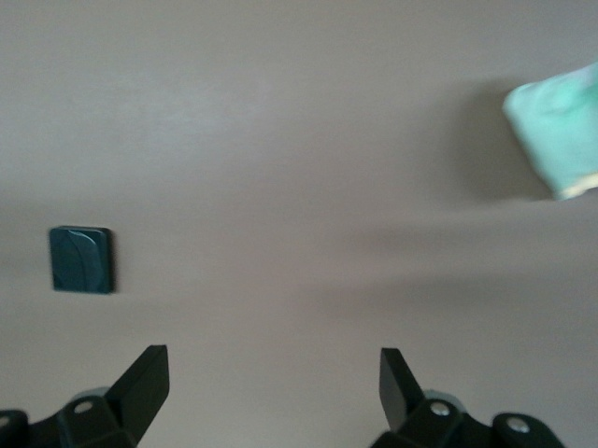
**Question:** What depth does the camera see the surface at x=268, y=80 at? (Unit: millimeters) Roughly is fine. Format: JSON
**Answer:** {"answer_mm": 411}

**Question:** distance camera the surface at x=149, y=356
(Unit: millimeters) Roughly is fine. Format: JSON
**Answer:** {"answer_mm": 137}

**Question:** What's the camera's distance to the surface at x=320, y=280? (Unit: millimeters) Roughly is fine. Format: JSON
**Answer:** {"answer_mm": 446}

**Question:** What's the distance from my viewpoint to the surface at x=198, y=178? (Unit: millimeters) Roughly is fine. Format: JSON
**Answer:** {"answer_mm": 433}

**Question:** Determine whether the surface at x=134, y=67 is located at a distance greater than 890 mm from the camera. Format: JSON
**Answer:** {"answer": false}

